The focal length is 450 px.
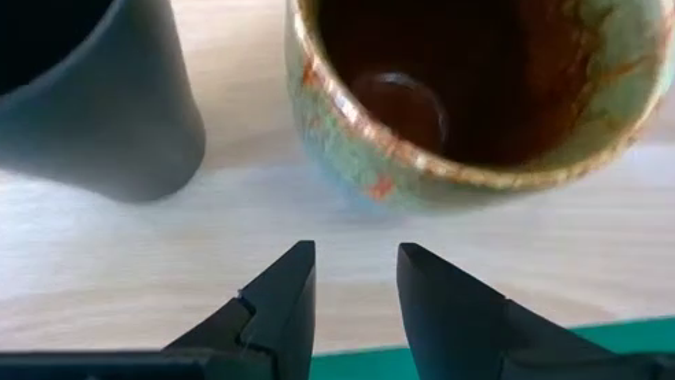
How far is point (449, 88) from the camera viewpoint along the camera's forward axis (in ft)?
0.705

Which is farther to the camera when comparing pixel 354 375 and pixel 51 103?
pixel 354 375

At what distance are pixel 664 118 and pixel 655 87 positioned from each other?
17.7 centimetres

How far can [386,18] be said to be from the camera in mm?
186

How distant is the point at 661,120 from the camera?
25.8cm

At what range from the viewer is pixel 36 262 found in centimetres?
21.1

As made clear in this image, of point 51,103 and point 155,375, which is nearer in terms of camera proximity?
point 155,375

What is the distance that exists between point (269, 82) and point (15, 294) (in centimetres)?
16.7

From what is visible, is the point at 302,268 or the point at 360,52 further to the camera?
the point at 360,52

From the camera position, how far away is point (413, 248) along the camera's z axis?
10.3 centimetres

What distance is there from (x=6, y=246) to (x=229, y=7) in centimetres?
17.2

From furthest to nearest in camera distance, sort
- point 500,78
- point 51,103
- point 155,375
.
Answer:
point 500,78, point 51,103, point 155,375

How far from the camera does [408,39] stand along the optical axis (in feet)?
0.659

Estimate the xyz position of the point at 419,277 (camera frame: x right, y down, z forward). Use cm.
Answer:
(1.6, 1.7, 8.9)

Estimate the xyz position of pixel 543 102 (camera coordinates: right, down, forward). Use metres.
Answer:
(0.074, -0.032, 0.162)

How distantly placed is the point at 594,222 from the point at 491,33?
0.421 ft

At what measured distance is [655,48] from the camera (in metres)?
0.120

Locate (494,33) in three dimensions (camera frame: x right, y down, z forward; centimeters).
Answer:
(6.2, -6.2, 17.7)

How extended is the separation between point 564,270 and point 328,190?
130 mm

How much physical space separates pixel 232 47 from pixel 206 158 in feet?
0.219

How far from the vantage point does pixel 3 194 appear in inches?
8.39

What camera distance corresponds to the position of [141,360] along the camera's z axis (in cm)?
3.4

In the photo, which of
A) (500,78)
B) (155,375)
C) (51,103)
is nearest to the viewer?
(155,375)
